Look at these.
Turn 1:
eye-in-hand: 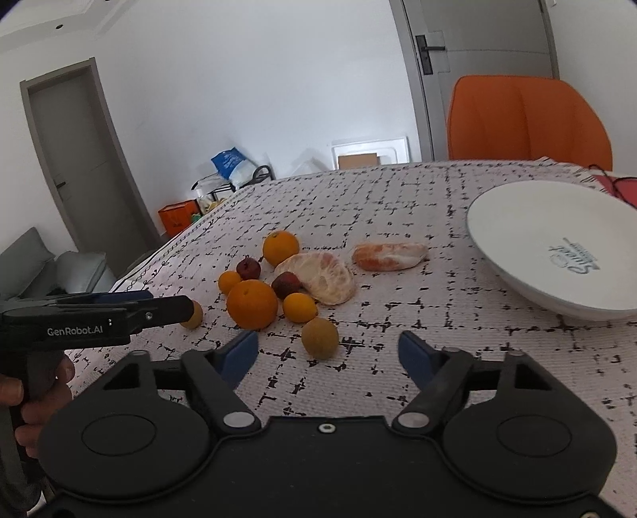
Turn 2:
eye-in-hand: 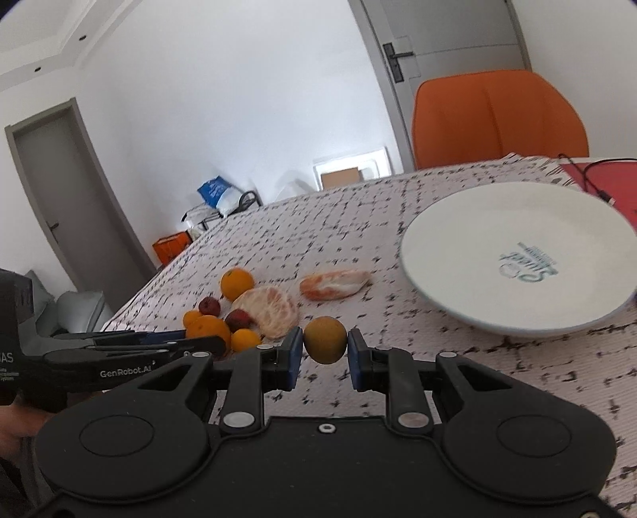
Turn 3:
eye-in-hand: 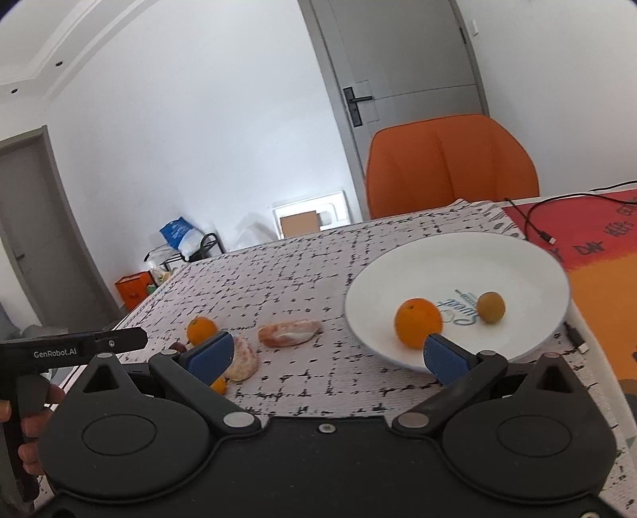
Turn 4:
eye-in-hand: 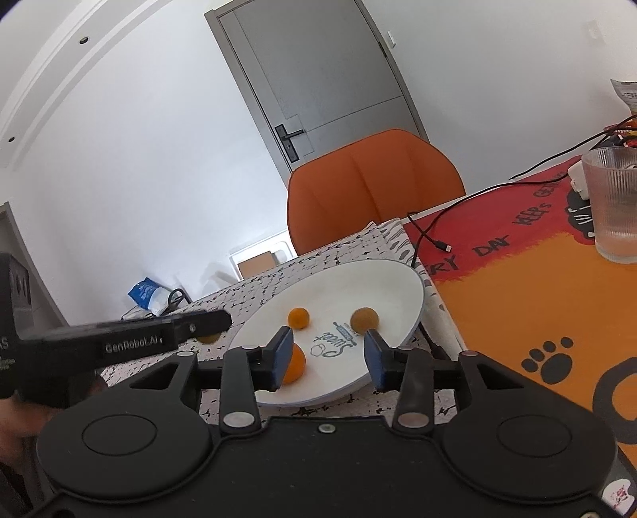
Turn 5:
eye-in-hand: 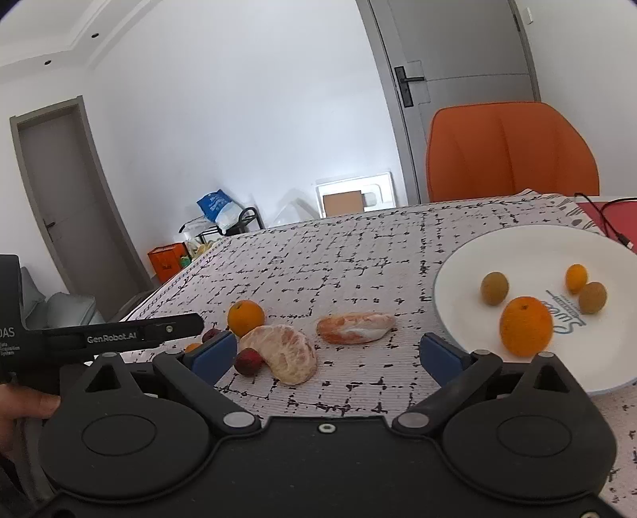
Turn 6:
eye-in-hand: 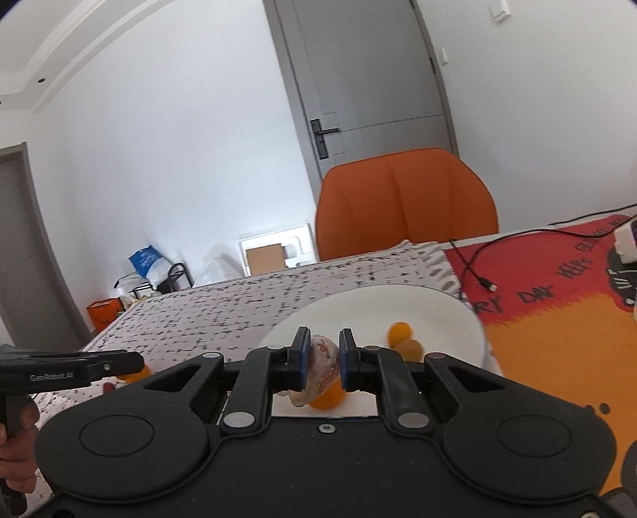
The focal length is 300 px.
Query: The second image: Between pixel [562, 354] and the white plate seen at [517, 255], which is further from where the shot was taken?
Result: the white plate seen at [517, 255]
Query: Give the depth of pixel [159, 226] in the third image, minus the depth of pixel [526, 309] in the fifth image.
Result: 73.0 in
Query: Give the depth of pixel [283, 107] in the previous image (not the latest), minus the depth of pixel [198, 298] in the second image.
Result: 48.3 in
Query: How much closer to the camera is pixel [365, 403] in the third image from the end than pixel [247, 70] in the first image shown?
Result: 52.9 in
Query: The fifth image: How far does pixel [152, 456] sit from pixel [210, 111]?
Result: 82.2 in
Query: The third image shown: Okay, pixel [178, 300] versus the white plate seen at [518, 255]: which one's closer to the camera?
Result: the white plate seen at [518, 255]
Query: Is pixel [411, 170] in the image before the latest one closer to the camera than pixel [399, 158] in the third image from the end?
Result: no
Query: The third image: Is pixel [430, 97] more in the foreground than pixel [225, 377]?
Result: no
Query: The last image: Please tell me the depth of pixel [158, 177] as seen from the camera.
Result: 66.5 in
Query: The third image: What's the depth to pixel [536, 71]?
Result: 28.0 in
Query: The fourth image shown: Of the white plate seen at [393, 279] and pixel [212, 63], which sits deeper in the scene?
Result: pixel [212, 63]
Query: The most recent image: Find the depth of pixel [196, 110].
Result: 59.8 in
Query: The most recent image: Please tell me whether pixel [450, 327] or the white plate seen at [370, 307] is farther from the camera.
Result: the white plate seen at [370, 307]
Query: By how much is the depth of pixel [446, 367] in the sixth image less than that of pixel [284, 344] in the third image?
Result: 8.0 in
